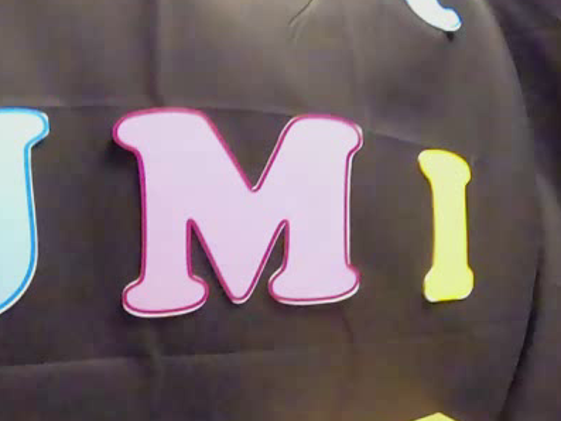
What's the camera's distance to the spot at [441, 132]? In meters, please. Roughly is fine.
The distance between the lens and the spot at [441, 132] is 0.87m.
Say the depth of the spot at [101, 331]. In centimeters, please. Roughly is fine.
The spot at [101, 331] has a depth from the camera of 56cm.
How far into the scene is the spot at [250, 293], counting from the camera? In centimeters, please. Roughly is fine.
The spot at [250, 293] appears at a camera distance of 66cm.
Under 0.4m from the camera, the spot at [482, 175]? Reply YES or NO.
NO
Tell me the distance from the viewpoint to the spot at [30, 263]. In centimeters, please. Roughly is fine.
The z-distance from the camera to the spot at [30, 263] is 51cm.
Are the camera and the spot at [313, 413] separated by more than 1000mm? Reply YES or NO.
NO
